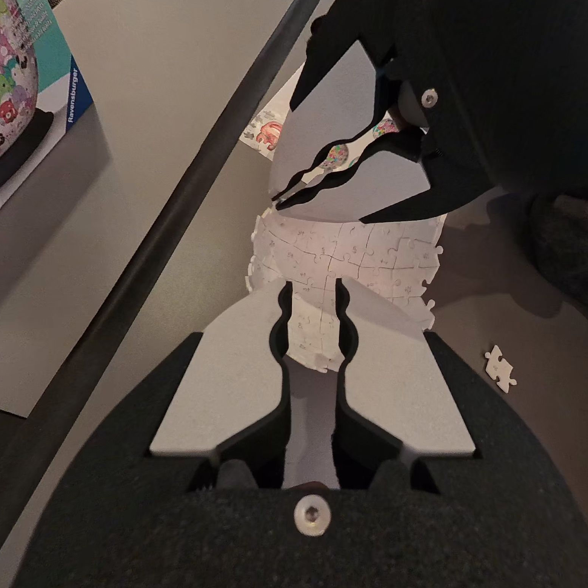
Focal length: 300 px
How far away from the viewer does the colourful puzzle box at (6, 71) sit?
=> 19.5 centimeters
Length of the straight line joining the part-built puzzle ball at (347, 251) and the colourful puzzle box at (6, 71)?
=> 23.4 centimeters
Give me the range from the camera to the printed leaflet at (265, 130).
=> 29.2 centimeters
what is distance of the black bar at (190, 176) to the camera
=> 26.3 centimeters
